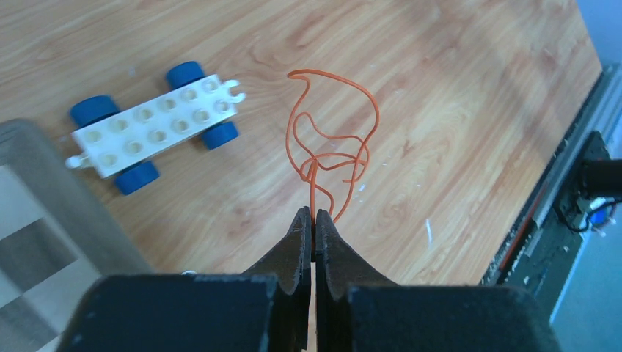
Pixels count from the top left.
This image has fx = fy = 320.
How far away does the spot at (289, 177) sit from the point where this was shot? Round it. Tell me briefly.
Its depth is about 11 in.
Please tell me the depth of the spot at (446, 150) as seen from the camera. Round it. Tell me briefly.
About 15 in.
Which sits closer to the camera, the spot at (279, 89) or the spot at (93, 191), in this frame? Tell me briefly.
The closer one is the spot at (93, 191).
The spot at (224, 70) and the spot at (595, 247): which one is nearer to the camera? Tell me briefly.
It's the spot at (224, 70).
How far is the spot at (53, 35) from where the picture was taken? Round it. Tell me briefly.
I'd estimate 8 in.
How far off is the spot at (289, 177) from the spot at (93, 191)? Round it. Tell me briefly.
I get 6 in.
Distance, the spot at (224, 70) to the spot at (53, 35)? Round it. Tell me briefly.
My estimate is 4 in.
